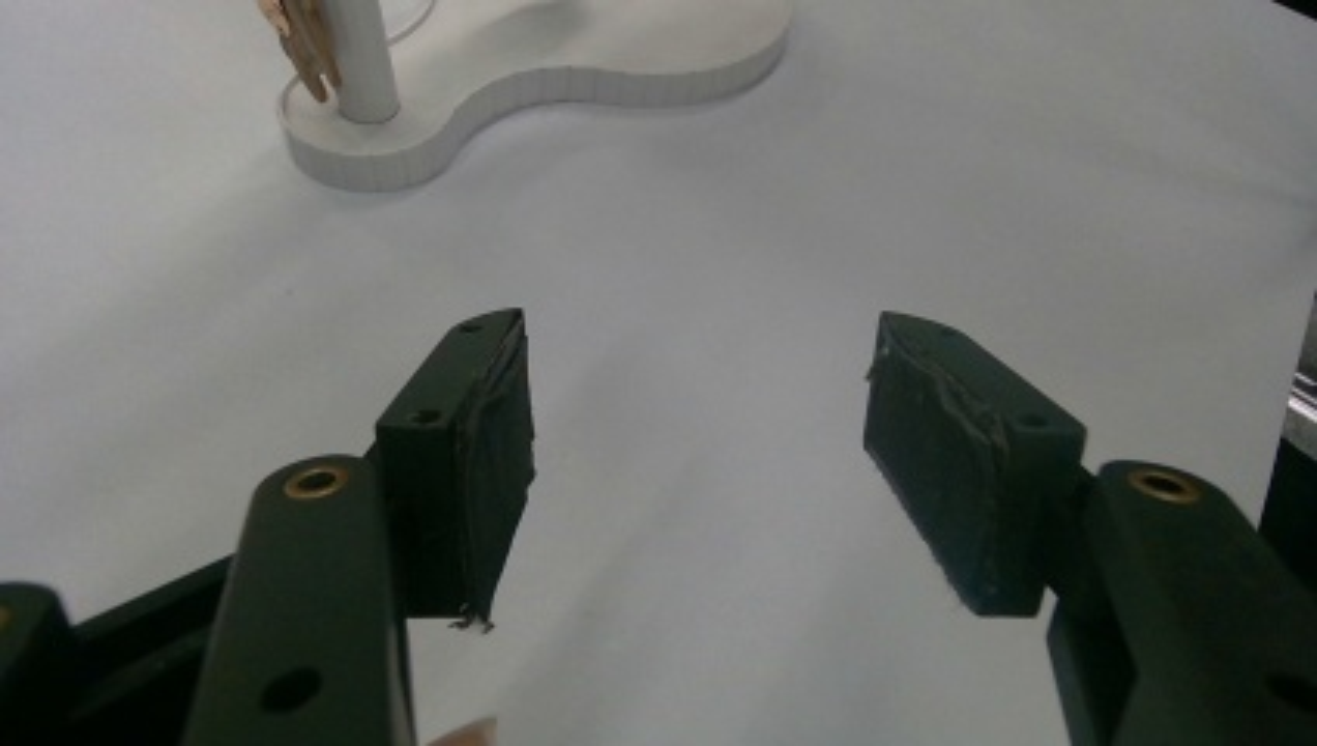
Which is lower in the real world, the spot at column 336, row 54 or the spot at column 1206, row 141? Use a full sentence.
Of the spot at column 336, row 54 and the spot at column 1206, row 141, the spot at column 1206, row 141 is lower.
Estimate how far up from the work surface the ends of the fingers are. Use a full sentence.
The tool tip's height over the work surface is 8.6 centimetres.
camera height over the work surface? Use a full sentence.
The lens's height over the work surface is 17.3 centimetres.
